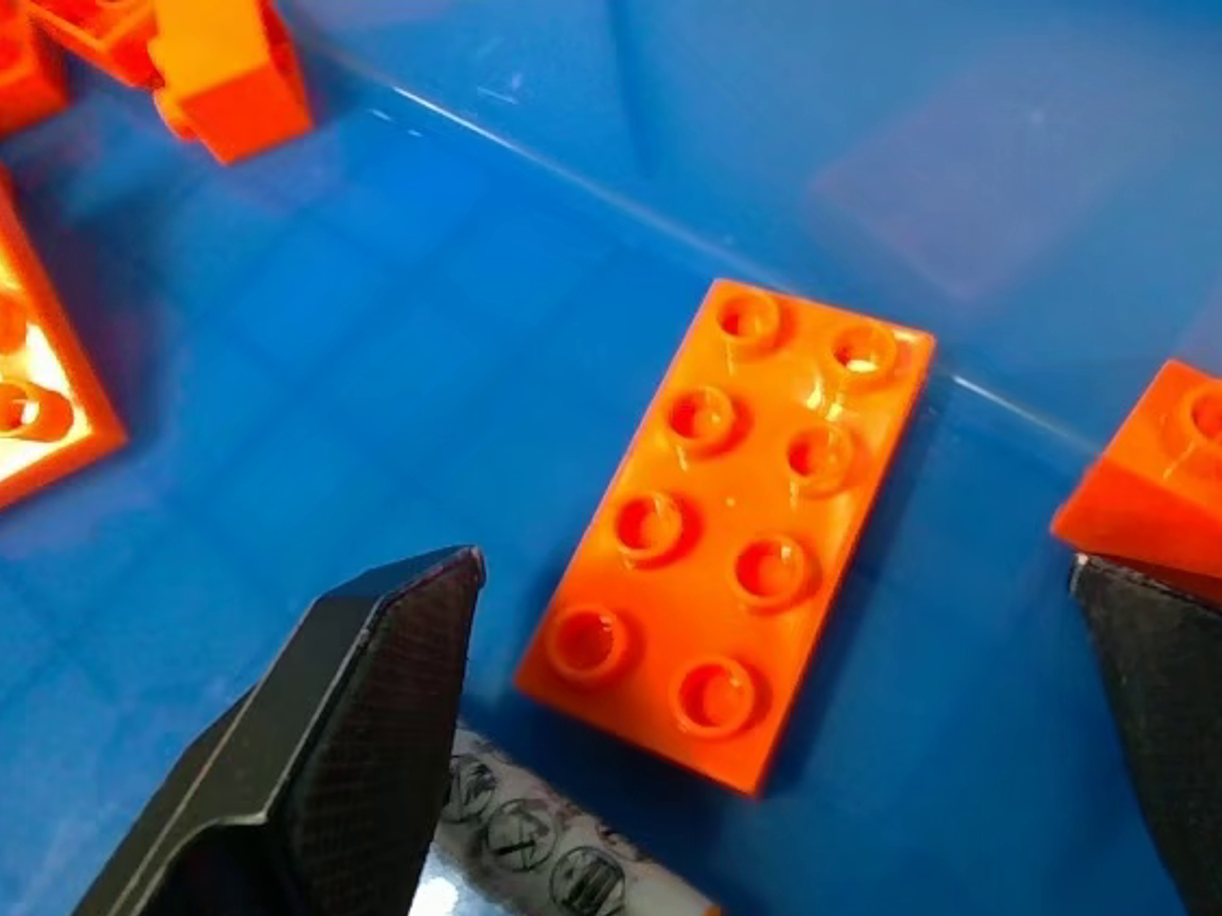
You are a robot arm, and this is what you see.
the flat orange brick width = 3.0 centimetres
the flat orange brick depth (from camera) = 10.3 centimetres
the flat orange brick overall length = 6.1 centimetres
